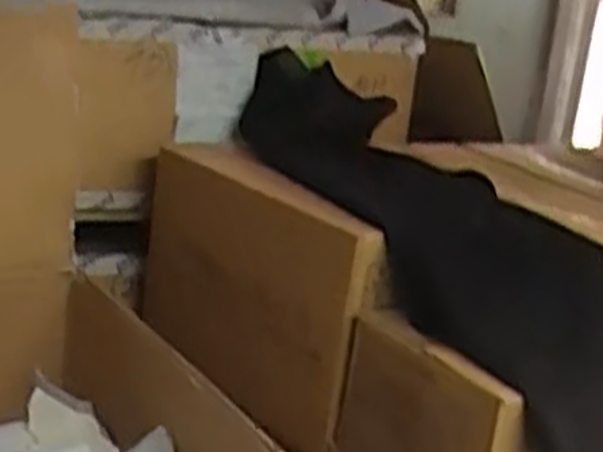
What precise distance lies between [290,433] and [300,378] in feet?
0.434

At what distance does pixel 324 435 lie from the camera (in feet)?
5.859

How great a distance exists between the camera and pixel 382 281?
168.4cm

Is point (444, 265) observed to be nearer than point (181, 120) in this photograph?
Yes

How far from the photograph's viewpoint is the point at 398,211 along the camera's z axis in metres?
1.871

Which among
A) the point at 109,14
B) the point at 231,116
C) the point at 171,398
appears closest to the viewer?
the point at 171,398

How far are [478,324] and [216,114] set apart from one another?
88.2 cm

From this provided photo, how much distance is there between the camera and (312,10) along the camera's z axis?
101.70 inches

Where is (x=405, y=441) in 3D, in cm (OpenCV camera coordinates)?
(15.4, 32.1, 158.9)

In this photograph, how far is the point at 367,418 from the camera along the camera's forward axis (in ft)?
5.524

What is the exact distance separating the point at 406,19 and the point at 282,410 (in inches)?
40.93

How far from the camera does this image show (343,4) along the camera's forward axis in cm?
236.4

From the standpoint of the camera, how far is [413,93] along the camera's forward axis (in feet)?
8.243

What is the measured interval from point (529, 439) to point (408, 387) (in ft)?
0.650

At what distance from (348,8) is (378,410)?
1.054 metres

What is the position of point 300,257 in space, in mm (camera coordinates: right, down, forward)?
(-2, 49, 1688)

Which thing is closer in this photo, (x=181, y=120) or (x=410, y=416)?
(x=410, y=416)

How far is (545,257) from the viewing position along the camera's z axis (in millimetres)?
1748

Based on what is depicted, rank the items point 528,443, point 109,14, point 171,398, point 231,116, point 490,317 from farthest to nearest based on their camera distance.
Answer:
1. point 231,116
2. point 109,14
3. point 171,398
4. point 490,317
5. point 528,443

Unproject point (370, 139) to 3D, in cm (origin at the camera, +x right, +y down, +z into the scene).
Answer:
(14.5, -18.3, 228.6)

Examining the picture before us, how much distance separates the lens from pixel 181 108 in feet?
7.332

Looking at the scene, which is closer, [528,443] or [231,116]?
[528,443]

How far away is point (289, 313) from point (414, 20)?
0.971m
